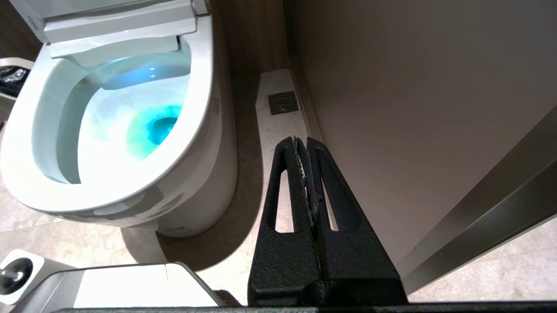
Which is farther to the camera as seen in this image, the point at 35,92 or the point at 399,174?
the point at 35,92

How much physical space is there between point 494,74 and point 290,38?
97.9 cm

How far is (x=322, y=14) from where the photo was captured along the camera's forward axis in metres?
0.56

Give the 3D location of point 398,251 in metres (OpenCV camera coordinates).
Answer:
(0.142, 0.112, 0.331)

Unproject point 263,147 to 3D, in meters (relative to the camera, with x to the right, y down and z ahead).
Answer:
(-0.053, -0.034, 0.935)

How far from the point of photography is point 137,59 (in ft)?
2.13

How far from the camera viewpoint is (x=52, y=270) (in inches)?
25.99

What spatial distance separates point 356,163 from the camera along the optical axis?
492 millimetres

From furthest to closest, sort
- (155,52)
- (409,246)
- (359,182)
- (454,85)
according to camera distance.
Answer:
(155,52)
(359,182)
(409,246)
(454,85)

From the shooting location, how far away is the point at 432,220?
231mm

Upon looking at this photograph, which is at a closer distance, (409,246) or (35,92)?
(409,246)

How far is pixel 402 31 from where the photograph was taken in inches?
9.49

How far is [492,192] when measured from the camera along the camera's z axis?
152mm

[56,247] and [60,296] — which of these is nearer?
[60,296]

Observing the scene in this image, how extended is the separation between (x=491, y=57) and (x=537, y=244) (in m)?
0.77

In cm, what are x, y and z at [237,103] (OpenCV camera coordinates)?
(-15.5, -20.5, 105.6)

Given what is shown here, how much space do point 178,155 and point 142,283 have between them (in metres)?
0.23

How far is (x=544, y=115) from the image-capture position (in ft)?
0.39

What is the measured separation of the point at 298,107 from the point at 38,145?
0.74 meters

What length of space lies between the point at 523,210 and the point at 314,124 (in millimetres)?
782

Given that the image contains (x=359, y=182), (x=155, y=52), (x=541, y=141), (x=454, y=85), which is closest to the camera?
(x=541, y=141)

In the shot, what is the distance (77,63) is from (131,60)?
0.11m

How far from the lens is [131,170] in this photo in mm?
422
